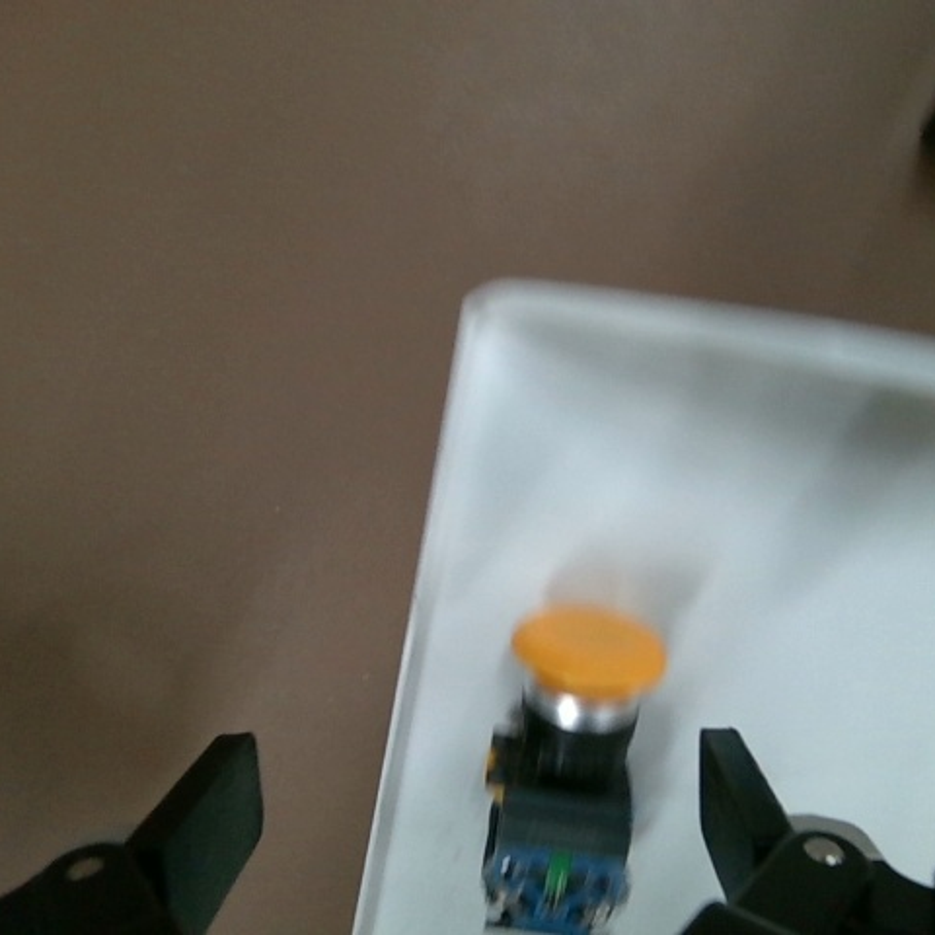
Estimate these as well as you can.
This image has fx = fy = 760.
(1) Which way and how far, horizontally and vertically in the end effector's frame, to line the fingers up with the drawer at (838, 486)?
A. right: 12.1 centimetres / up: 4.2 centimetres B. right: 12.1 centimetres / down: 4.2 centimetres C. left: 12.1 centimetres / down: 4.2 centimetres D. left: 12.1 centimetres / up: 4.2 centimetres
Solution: A.
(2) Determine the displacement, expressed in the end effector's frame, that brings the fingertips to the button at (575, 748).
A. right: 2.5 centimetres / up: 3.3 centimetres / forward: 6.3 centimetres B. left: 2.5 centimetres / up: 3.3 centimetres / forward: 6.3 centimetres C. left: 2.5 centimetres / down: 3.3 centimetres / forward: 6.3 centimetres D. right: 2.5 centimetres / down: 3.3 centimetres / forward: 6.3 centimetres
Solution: D.
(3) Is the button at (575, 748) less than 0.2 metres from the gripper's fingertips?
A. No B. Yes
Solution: B.
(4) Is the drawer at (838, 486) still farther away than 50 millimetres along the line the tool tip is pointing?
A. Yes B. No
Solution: A.
